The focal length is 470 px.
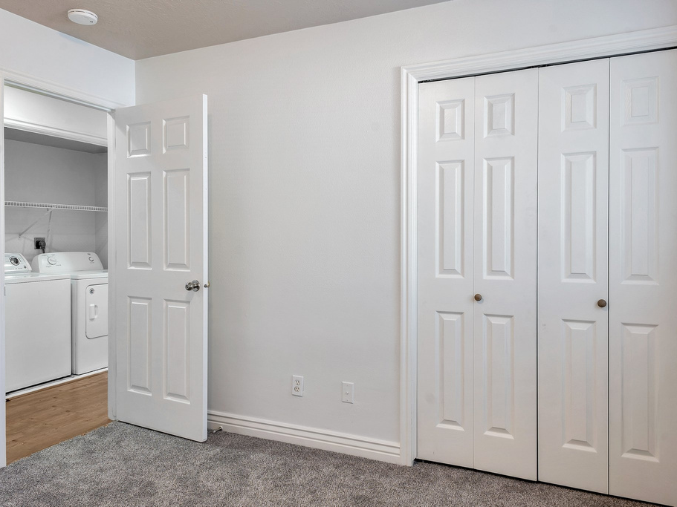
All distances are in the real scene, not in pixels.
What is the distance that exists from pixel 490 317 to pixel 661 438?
2.78 ft

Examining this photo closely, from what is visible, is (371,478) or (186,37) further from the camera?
(186,37)

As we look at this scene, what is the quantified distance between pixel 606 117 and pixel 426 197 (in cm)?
86

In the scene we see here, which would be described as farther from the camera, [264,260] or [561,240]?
[264,260]

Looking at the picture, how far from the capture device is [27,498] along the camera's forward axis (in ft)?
6.93

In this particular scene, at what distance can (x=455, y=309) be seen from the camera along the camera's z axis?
92.4 inches

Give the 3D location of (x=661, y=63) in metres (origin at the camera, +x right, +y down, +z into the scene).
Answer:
(1.36, -0.80, 1.96)

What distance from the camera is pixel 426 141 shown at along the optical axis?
237 centimetres

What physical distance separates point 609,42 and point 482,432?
1.87 metres

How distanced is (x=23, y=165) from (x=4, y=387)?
2.75 m

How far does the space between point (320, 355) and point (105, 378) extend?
92.8 inches

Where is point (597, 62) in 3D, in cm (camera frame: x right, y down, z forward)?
(114, -84, 207)

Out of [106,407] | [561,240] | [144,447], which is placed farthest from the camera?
[106,407]

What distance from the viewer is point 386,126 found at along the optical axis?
243 centimetres

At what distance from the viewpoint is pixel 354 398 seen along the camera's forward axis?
8.35 ft

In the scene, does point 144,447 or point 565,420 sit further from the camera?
point 144,447

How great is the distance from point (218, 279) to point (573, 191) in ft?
6.59

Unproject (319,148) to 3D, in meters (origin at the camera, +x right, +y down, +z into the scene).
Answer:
(-0.10, -0.58, 2.59)

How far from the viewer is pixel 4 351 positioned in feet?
7.85

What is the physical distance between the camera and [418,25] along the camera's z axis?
2.35 m

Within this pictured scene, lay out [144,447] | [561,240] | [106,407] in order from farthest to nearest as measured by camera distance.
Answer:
[106,407] > [144,447] > [561,240]

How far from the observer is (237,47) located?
9.14 ft

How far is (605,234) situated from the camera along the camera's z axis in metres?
2.07
